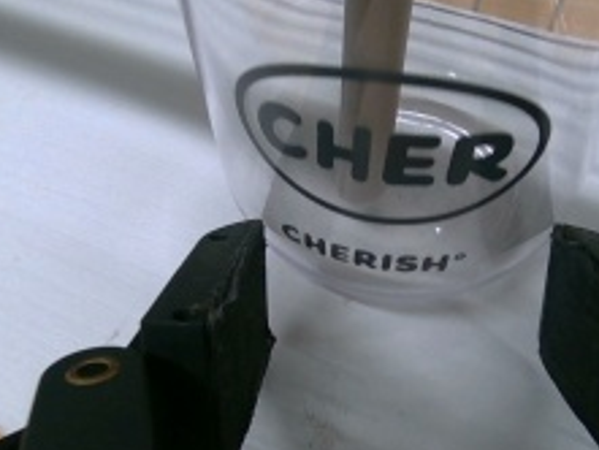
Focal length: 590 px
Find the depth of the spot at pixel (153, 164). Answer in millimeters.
It's 143 millimeters away.

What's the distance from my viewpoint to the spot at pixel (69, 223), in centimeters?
I'd say 13.5 centimeters.

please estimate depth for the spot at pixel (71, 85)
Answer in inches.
I'd say 6.3 inches.

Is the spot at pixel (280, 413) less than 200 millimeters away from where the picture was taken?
Yes.

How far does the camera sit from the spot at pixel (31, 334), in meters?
0.120 meters.

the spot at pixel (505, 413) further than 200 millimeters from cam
No.

